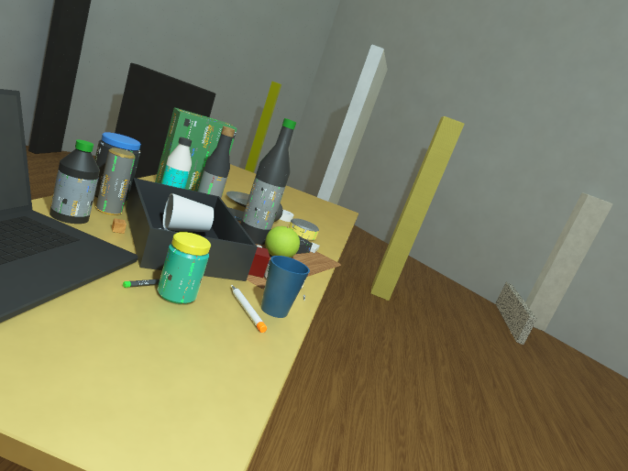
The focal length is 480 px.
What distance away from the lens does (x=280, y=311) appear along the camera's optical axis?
83.7cm

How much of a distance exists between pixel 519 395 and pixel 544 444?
0.399 m

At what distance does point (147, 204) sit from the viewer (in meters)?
1.101

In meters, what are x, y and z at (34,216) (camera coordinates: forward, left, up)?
(0.862, 0.498, 0.033)

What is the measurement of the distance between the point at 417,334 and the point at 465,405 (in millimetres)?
642

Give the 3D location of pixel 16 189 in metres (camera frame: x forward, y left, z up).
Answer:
(0.851, 0.521, 0.081)

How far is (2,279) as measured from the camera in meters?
0.645

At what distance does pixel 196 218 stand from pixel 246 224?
15.5cm

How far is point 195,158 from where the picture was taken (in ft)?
4.372

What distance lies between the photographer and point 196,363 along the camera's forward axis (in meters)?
0.638

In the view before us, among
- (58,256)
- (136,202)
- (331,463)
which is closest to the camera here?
(58,256)

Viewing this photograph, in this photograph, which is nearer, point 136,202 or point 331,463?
point 136,202

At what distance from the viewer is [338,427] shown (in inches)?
68.70

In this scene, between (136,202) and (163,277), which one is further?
(136,202)

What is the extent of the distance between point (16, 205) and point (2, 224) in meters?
0.074

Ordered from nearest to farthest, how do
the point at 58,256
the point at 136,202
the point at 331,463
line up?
the point at 58,256
the point at 136,202
the point at 331,463

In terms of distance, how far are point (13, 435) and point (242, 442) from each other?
0.723 ft

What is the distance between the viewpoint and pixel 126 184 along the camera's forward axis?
1.019m

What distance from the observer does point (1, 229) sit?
77.6 cm

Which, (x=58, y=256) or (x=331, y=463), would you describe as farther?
(x=331, y=463)

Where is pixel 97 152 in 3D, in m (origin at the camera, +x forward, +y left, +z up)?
(1.078, 0.481, 0.184)

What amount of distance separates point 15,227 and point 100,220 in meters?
0.195

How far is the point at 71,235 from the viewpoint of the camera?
0.845 meters
